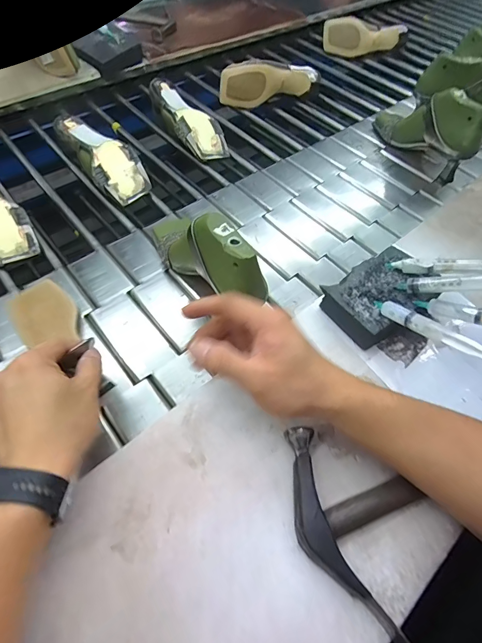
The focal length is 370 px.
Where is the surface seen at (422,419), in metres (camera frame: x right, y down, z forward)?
(0.146, 0.079, 0.296)

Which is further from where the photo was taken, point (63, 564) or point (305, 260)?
point (305, 260)

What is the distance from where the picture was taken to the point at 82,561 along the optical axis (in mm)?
287

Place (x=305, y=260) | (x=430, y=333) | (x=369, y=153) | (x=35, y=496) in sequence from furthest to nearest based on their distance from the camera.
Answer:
(x=369, y=153) > (x=305, y=260) > (x=430, y=333) > (x=35, y=496)

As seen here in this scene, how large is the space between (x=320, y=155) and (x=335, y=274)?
1.030ft

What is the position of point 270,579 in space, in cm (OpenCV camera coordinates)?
(2.4, 20.8, 29.5)

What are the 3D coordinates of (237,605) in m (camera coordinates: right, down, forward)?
(-0.003, 0.221, 0.285)

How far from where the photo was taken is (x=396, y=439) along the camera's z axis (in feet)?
0.968

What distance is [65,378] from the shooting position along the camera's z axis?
0.303 m

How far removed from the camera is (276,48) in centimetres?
99.8

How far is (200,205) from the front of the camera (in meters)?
0.611

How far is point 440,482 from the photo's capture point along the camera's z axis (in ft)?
0.951

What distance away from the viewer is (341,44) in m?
0.978

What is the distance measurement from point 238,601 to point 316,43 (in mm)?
1270

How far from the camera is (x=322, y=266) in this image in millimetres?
556

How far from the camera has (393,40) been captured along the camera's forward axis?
95.7cm

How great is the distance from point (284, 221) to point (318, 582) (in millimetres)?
488

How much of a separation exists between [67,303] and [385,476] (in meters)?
0.422

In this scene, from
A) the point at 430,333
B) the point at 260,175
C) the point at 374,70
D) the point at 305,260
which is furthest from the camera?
the point at 374,70

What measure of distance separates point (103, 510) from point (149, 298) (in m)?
0.275

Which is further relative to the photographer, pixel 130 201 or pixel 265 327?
pixel 130 201

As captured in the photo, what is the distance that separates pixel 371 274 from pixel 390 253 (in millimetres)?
49

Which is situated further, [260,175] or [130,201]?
[260,175]
